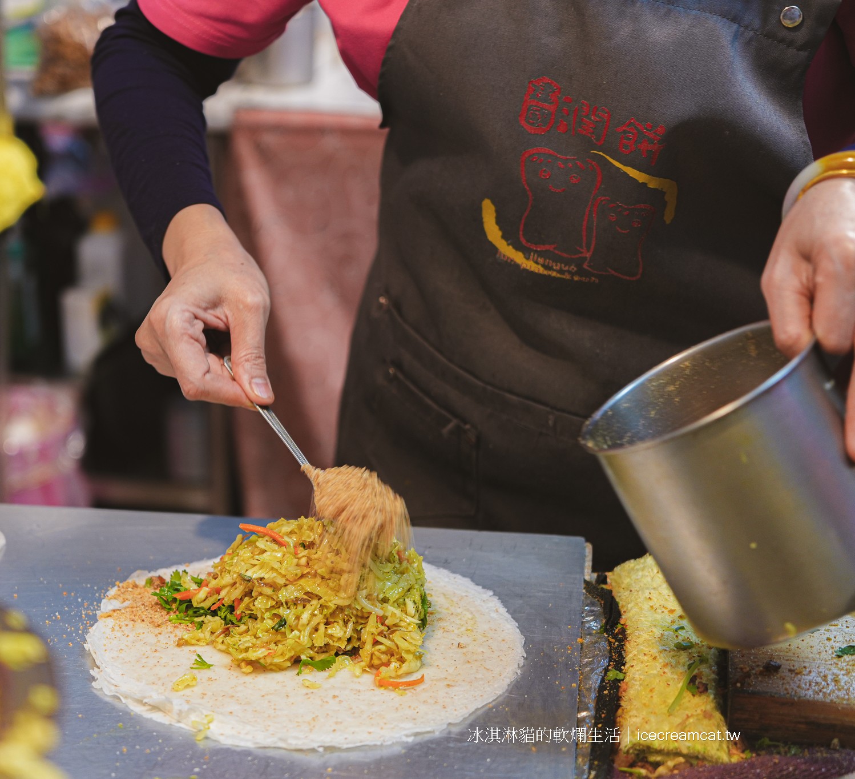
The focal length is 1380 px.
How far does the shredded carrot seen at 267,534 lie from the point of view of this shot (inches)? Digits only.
37
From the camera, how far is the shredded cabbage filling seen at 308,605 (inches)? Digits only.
35
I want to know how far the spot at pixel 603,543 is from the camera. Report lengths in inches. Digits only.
42
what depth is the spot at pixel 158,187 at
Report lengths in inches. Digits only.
41
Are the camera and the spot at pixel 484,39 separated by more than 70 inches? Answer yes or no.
no
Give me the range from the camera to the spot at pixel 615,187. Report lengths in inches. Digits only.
38
